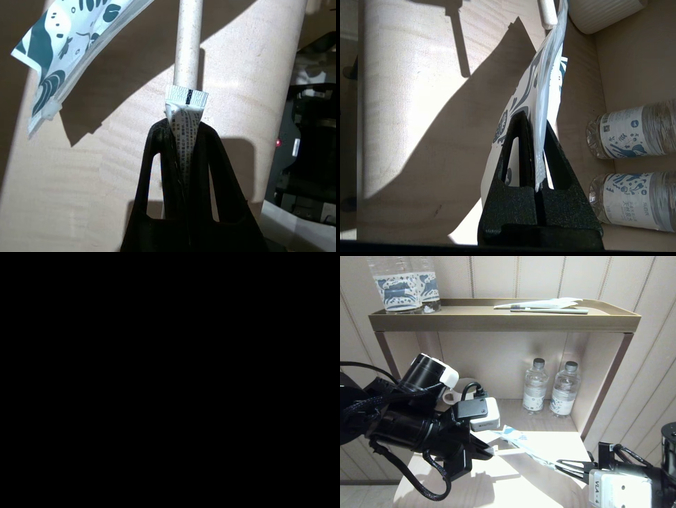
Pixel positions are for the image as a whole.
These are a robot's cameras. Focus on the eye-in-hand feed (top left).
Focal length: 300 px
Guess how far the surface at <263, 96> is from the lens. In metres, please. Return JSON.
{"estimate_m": 0.229}
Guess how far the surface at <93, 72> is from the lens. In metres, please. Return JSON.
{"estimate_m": 0.239}
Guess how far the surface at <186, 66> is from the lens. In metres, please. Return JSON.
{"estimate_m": 0.118}
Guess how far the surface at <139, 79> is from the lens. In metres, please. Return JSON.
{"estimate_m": 0.235}
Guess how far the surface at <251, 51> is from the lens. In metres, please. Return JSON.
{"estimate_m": 0.229}
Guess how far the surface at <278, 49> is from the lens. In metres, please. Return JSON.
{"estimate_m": 0.231}
